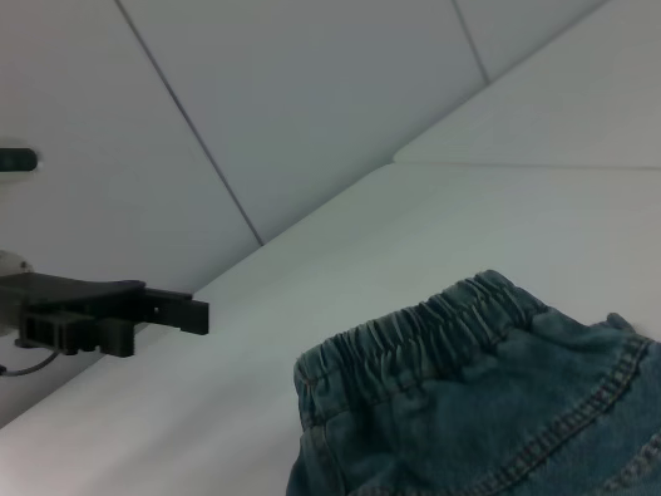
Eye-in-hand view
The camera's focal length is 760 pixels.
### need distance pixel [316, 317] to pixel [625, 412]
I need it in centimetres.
Approx. 34 centimetres.

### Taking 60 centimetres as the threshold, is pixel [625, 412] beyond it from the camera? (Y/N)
N.

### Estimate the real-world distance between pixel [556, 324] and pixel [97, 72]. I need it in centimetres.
Approx. 59 centimetres.

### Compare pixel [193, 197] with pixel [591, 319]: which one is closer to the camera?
Pixel [591, 319].

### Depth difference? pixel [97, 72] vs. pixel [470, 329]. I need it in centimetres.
Approx. 36 centimetres.

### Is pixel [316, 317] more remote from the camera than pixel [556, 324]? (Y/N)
Y.

